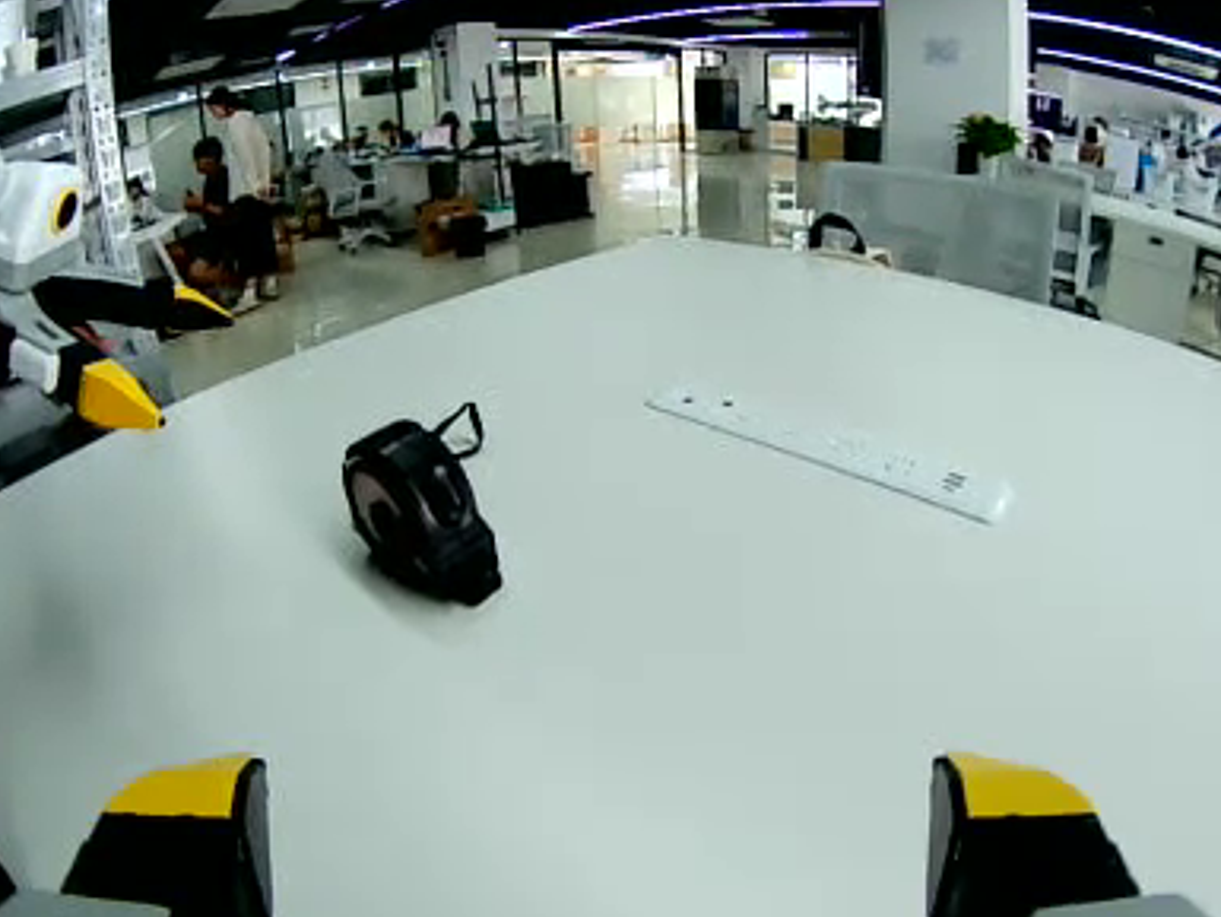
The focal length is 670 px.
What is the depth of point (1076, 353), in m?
0.637
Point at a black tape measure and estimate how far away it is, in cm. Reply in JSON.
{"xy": [413, 506], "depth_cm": 33.4}
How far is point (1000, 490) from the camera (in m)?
0.414
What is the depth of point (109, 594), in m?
0.361
